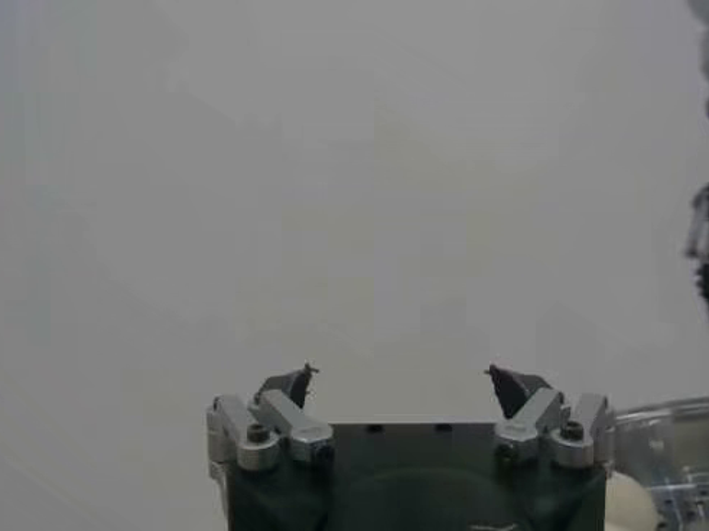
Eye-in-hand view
- Need the closer of the surface at (140, 432) and the surface at (643, 491) to the camera.
- The surface at (643, 491).
- Depth reading at the surface at (329, 175)?
- ~0.557 m.
- Distance of the surface at (546, 339) from the lens?
- ~0.580 m.
- The surface at (542, 212) is how far from the camera?
- ~0.574 m.
- Please determine how far apart the surface at (140, 432) and the surface at (643, 491) are.
- ~0.499 m.
- Work out how far the surface at (35, 168) is from the camera's viewpoint.
- ~0.534 m.
- Depth reading at the surface at (215, 380)?
- ~0.544 m.
